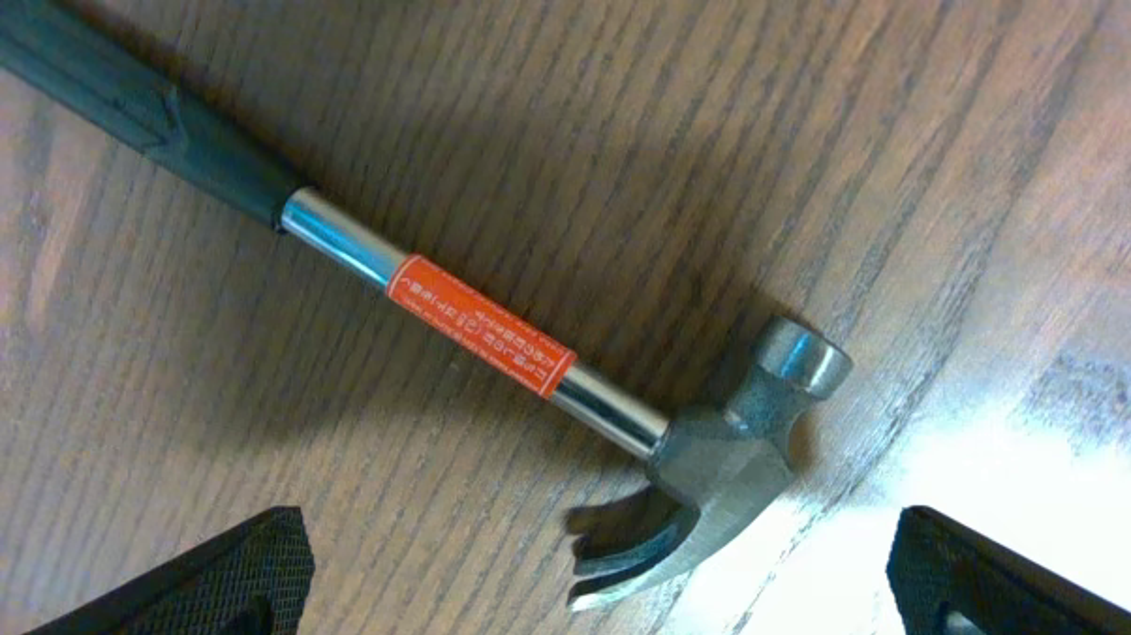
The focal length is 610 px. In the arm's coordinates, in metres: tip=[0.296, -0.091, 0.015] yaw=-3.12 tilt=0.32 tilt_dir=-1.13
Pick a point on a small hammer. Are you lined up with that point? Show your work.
Small hammer: at (716, 451)
Spot straight below the gripper: (614, 489)
Offset right in the picture ~ 0.018 m
Offset up in the picture ~ 0.014 m
Picture right, in the arm's axes = (cos(yaw), sin(yaw)) = (cos(-3.12), sin(-3.12)) = (-1.000, -0.022)
Picture up, in the arm's axes = (-sin(yaw), cos(yaw)) = (0.022, -1.000)
Move = offset right * picture right + offset up * picture up = 0.018 * (-1.000, -0.022) + 0.014 * (0.022, -1.000) = (-0.018, -0.014) m
Goal = tip + move = (0.296, -0.091) + (-0.018, -0.014) = (0.278, -0.105) m
Length of the move = sqrt((-0.018)**2 + (-0.014)**2) = 0.023 m
Lined up (within 0.02 m)? 0.023 >= 0.02, so no
